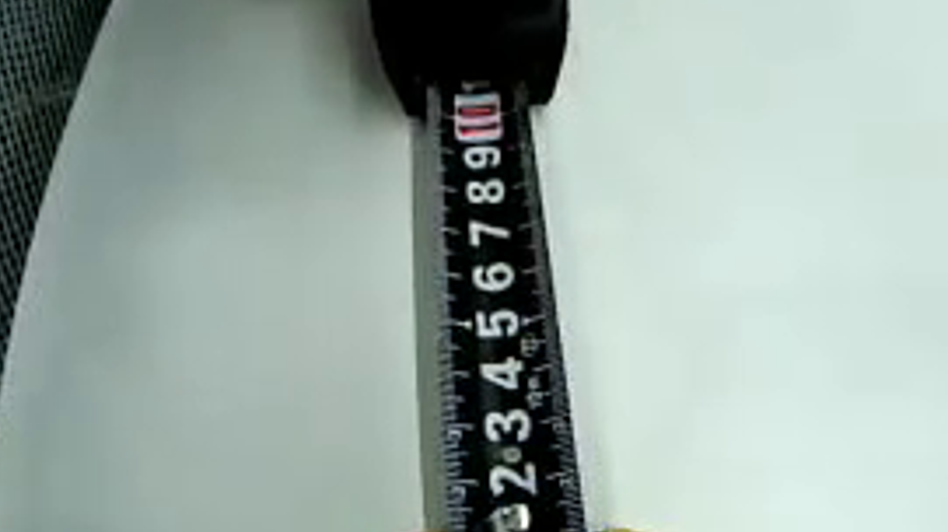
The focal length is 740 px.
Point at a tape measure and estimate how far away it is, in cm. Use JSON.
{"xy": [512, 509], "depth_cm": 11.6}
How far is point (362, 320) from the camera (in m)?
0.153
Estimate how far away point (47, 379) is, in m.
0.143
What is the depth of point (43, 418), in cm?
13.8
